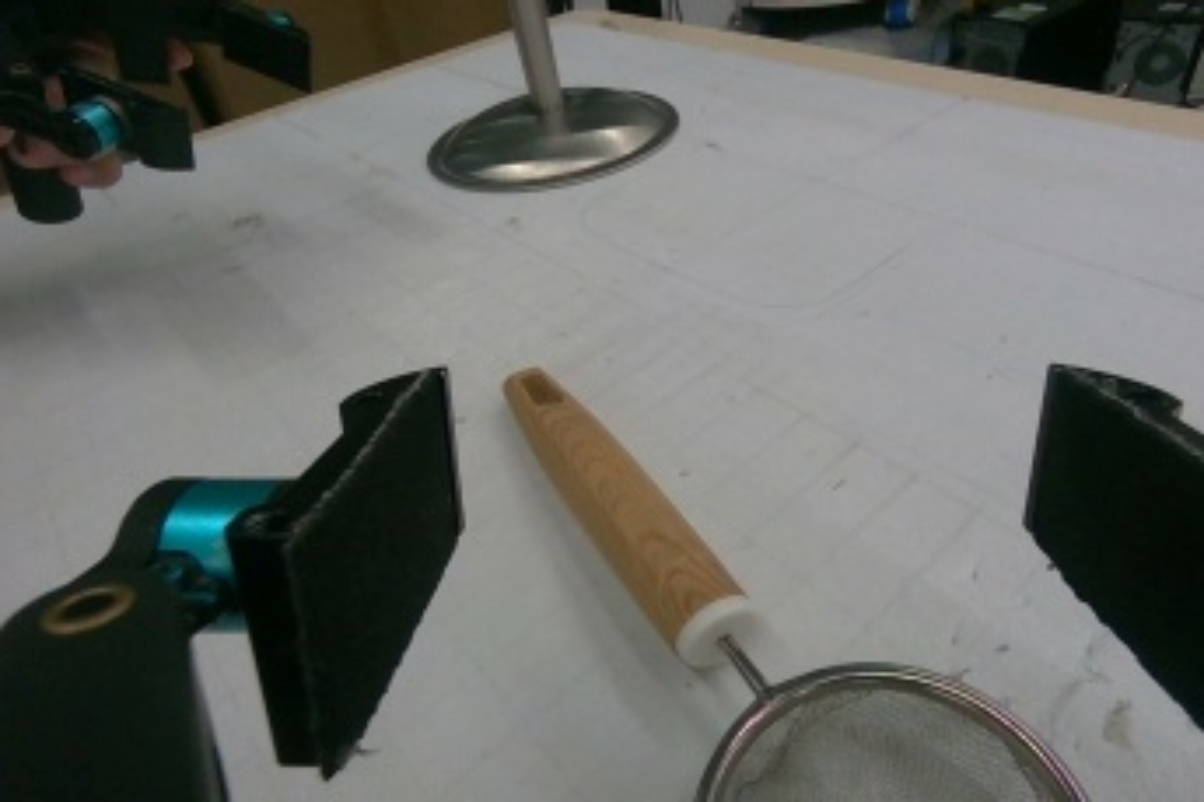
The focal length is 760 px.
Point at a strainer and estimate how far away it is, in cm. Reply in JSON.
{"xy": [862, 733], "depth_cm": 15.5}
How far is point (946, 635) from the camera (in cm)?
17.3
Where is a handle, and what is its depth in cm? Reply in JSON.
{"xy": [666, 565], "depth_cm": 17.2}
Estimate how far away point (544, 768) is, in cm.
16.1
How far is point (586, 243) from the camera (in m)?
0.343
